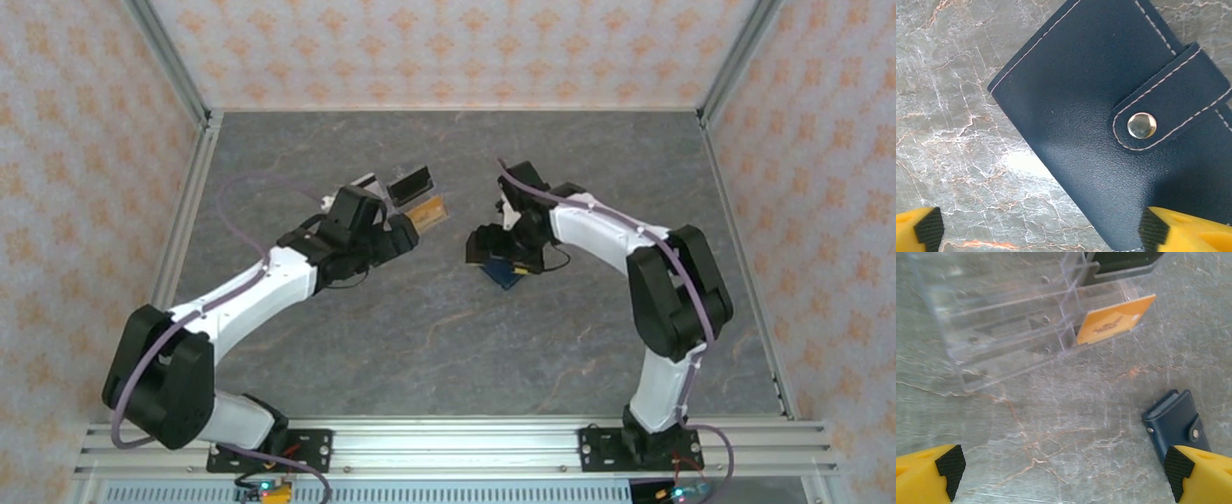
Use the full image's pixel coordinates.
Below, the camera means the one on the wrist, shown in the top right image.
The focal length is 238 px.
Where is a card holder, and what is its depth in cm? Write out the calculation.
Location: (1086, 106)
Edges: (1059, 182), (1212, 61)
Apparent size = √((1212 - 1059)² + (182 - 61)²) = 195 px
Physical size ≈ 7.7 cm
Depth = focal length × physical size / apparent size = 238 × 7.7 / 195 = 9.4 cm
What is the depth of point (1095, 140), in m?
0.097
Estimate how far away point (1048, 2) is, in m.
0.108
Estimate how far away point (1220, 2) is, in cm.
8.4
